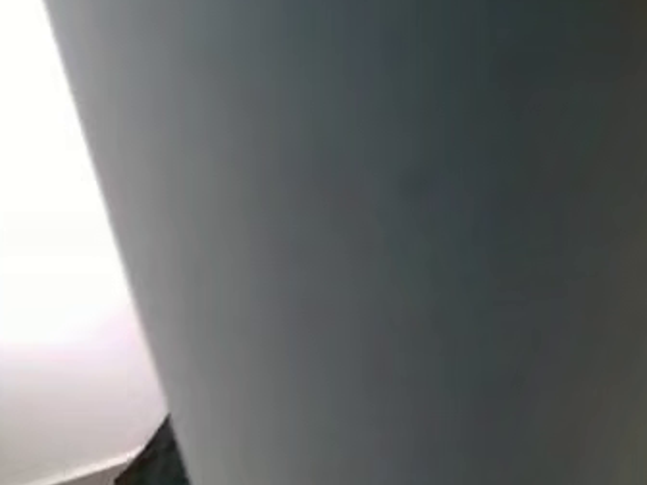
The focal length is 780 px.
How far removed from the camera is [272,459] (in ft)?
0.197

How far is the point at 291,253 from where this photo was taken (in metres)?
0.051

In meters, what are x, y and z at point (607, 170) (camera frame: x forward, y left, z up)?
(0.045, -0.017, 0.004)

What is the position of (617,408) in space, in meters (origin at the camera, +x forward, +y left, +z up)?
(0.050, -0.020, -0.011)

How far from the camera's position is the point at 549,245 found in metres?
0.047

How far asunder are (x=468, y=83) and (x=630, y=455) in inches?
1.10

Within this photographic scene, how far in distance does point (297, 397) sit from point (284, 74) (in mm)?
23

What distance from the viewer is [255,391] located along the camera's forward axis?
0.058 m

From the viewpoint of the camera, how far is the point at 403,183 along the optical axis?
47mm

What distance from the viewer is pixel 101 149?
59mm

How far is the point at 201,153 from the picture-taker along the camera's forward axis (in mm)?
52

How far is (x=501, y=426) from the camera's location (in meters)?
0.052

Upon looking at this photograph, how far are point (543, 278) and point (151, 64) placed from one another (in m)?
0.028

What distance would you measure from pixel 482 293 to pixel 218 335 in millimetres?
20

